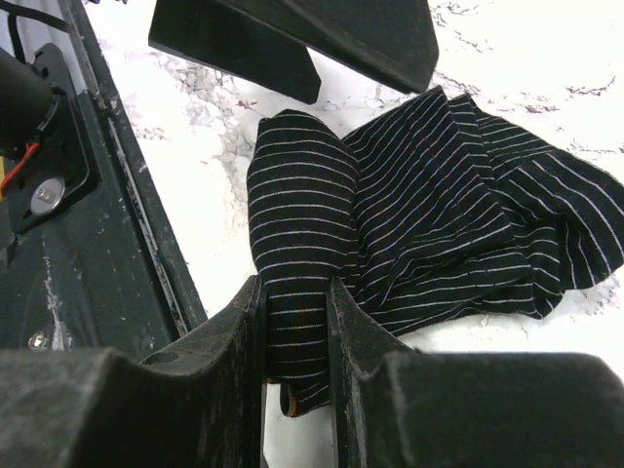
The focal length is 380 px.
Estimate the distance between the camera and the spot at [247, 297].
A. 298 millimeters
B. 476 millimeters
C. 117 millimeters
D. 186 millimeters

C

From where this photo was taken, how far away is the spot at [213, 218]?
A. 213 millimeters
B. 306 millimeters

A

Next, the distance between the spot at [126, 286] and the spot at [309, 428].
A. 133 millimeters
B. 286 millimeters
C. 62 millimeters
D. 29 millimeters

A

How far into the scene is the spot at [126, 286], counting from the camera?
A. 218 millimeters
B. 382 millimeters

A

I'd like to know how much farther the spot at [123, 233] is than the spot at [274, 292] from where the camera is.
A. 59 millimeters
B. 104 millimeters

B

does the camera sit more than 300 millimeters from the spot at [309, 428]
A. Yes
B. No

B

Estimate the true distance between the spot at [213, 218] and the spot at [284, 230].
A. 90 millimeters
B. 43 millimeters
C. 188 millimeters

A

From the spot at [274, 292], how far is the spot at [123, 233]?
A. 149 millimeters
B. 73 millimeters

A

